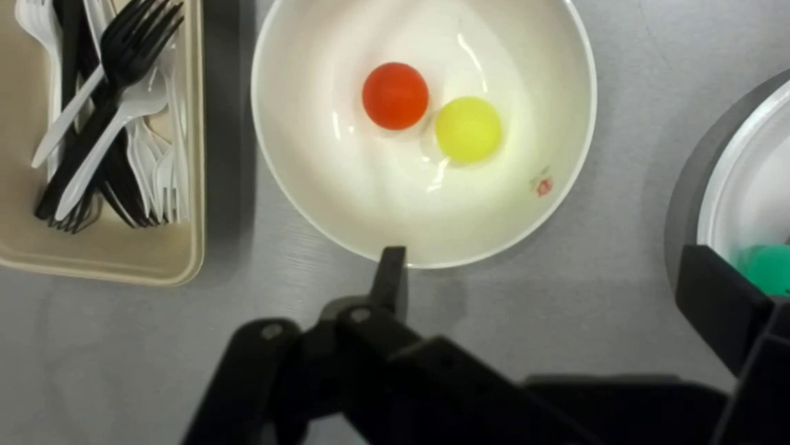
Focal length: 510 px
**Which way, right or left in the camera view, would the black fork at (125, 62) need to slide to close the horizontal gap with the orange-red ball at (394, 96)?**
right

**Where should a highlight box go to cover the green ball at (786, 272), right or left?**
right

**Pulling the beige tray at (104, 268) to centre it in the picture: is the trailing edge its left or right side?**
left

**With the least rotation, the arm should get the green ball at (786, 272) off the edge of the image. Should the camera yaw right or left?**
left

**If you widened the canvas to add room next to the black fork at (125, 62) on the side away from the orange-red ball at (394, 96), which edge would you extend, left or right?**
left

